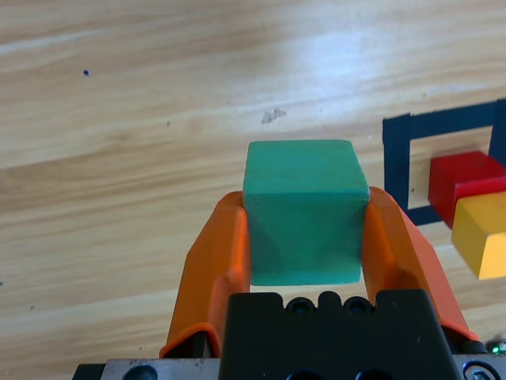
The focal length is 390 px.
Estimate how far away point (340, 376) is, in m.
0.064
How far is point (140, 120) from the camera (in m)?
0.259
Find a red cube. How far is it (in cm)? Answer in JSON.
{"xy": [466, 174], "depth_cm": 26.6}
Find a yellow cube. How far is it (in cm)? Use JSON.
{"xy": [500, 234], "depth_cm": 23.0}
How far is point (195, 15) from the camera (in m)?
0.228
